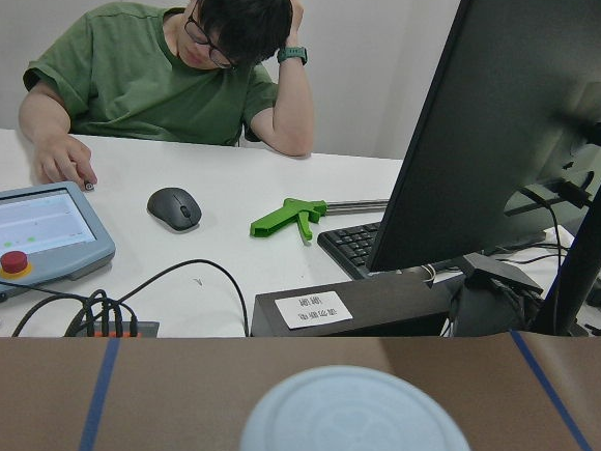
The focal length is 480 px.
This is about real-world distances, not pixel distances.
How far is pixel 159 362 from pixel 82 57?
2.856 ft

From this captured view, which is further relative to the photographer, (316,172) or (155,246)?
(316,172)

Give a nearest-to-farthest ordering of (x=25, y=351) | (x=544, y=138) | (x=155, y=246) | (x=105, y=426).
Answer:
(x=105, y=426) < (x=25, y=351) < (x=544, y=138) < (x=155, y=246)

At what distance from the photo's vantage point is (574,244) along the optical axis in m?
0.588

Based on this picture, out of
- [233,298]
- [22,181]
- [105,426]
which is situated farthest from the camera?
[22,181]

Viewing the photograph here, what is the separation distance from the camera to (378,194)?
986mm

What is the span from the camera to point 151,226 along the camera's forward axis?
76.7 cm

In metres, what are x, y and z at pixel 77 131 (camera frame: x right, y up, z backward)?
(-0.504, 0.213, -1.075)

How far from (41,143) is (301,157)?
51.9cm

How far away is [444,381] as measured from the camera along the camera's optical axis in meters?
0.443

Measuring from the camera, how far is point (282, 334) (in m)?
0.513

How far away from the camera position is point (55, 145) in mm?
826

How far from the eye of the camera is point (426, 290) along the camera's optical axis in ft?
2.024

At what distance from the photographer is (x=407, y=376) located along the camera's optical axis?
441 millimetres

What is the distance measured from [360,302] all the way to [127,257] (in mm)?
344

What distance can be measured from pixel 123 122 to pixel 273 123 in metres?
0.335

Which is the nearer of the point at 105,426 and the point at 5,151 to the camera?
the point at 105,426

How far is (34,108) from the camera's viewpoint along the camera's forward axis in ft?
3.172

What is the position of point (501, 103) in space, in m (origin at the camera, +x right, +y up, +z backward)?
(0.187, 0.114, -0.445)

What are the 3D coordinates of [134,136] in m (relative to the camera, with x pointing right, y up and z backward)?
(-0.377, 0.202, -1.079)

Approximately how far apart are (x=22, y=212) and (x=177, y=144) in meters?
0.409

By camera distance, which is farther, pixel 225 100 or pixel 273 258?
pixel 225 100

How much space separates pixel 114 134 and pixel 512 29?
90.5cm
